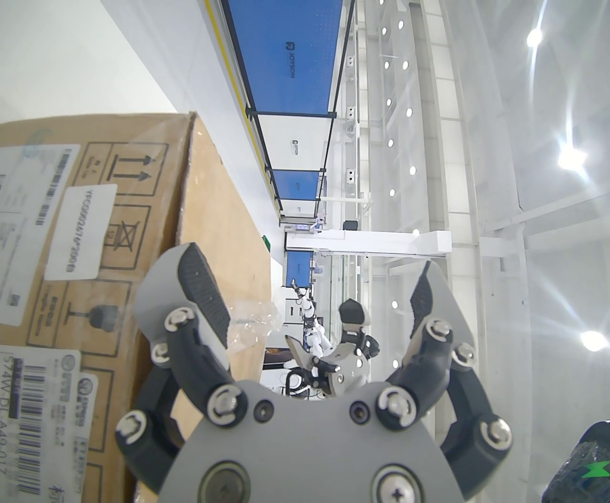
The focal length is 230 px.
### Estimate how far from the lens the spot at pixel (338, 223) is. (Unit: centimetres) Use a full sentence.
From the lens, the spot at pixel (338, 223) is about 680 centimetres away.

### How far does the spot at pixel (299, 68) sit from the spot at pixel (291, 173)? (Unit: centimetres) Use a full sentence.
The direct distance between the spot at pixel (291, 173) and the spot at pixel (299, 68) works out to 199 centimetres.

### I need to know which of the spot at pixel (299, 68) and the spot at pixel (161, 87) is farther from the camera. Use a full sentence.
Comparing the spot at pixel (299, 68) with the spot at pixel (161, 87), the object at greater depth is the spot at pixel (299, 68).

### Next, the distance between the spot at pixel (485, 263) and the spot at pixel (161, 87). (Unit: centimetres) Use a full sentence.
As the crow flies, the spot at pixel (485, 263) to the spot at pixel (161, 87) is 551 centimetres.

### Compute the depth difference, the spot at pixel (252, 29) minus the spot at pixel (469, 394). (Unit: centimetres) Use a full sentence.
The difference in camera distance, the spot at pixel (252, 29) minus the spot at pixel (469, 394), is 181 centimetres.

### Compute the depth of the spot at pixel (485, 263) in camera coordinates. (Unit: centimetres) Use a full sentence.
The scene depth at the spot at pixel (485, 263) is 444 centimetres.

### So how far away from us is the spot at pixel (291, 173) in this picture? (Unit: centimetres) Use a full sentence.
From the viewpoint of this photo, the spot at pixel (291, 173) is 415 centimetres away.

